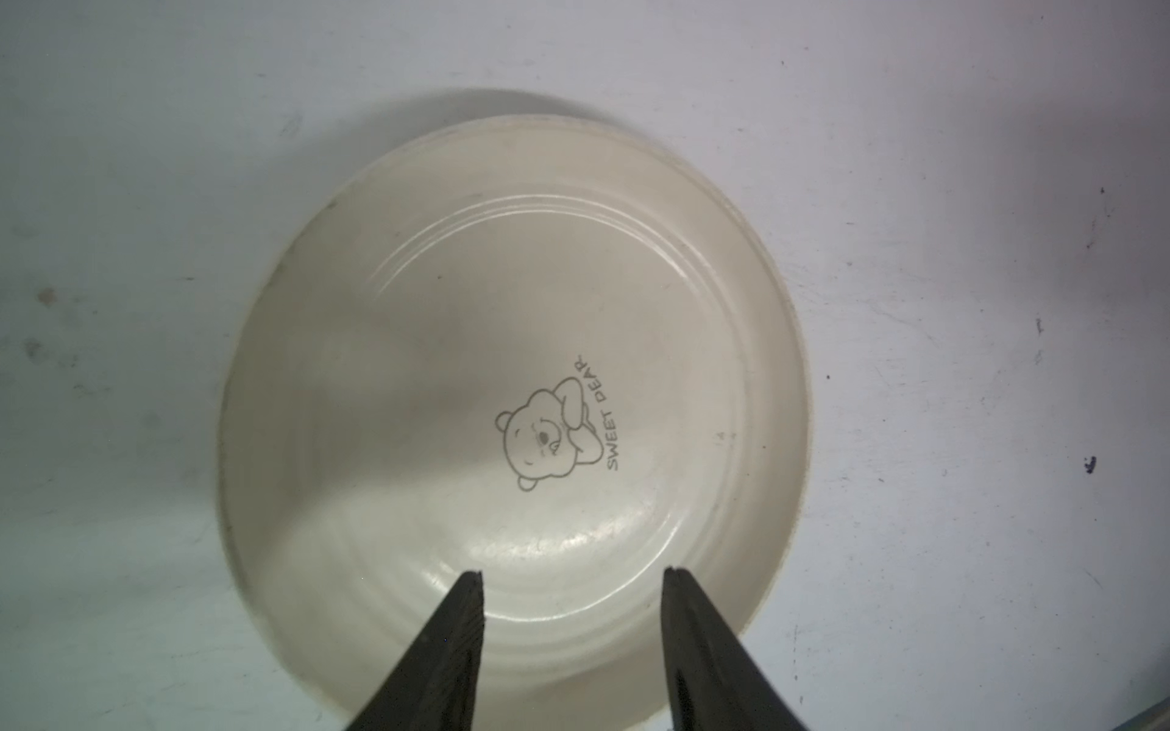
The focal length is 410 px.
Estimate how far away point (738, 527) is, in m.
0.186
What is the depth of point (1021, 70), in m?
0.239
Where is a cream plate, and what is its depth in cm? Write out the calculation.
Position in the image: (518, 394)
Edges: (223, 401), (807, 444)
Span in pixels = √((807 - 223)² + (444 - 401)²) = 586 px
Real span ≈ 22.7 cm
Depth = focal length · real span / span in pixels = 410 · 22.7 / 586 = 15.9 cm
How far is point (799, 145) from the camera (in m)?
0.192
